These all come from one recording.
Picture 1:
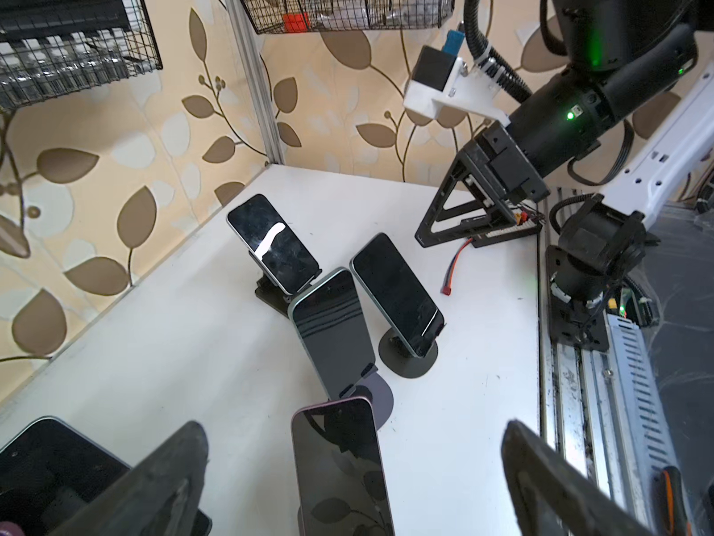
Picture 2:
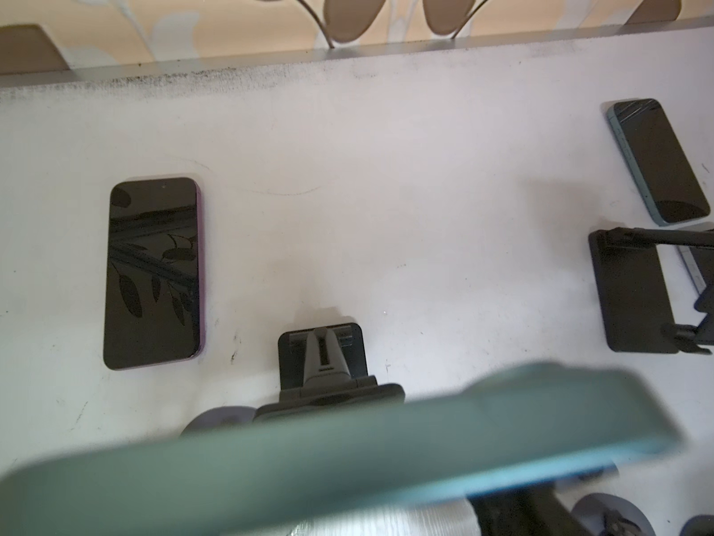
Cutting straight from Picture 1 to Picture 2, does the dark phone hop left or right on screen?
Left.
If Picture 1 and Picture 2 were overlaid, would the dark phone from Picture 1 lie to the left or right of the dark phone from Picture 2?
Right.
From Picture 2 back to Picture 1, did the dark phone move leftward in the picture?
No.
